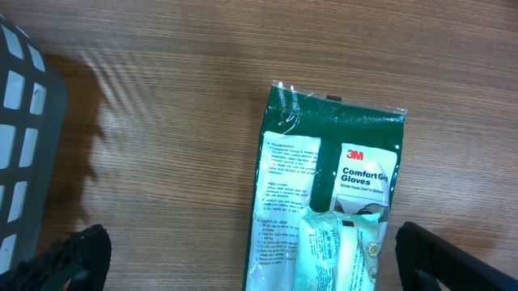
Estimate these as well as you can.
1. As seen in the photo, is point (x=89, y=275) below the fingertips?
yes
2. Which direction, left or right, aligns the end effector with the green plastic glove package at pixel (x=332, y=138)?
right
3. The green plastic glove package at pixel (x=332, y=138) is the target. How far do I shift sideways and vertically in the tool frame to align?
right 65mm, then down 25mm
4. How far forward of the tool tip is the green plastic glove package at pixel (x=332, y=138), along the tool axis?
143mm
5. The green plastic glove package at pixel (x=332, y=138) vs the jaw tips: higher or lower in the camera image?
higher
